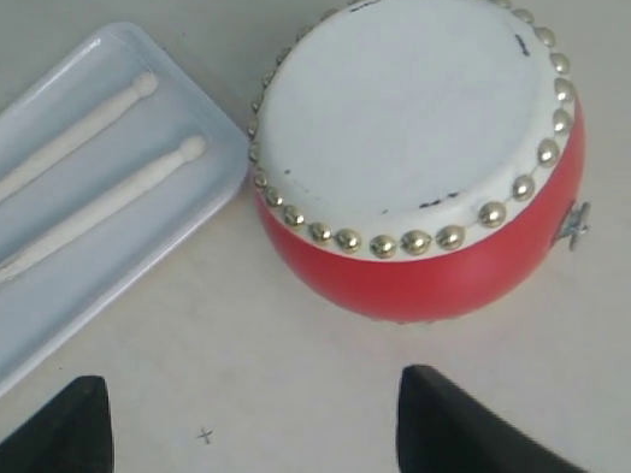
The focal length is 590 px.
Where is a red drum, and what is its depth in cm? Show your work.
Position in the image: (424, 153)
Edges: (253, 167), (584, 140)
Size in pixels = sqrt((584 - 253)^2 + (167 - 140)^2) = 332 px
Actual size: about 12.3 cm
Distance = focal length * actual size / size in pixels = 590 * 12.3 / 332 = 21.9 cm
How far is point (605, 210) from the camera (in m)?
0.28
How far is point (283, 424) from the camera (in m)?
0.30
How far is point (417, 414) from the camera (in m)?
0.11
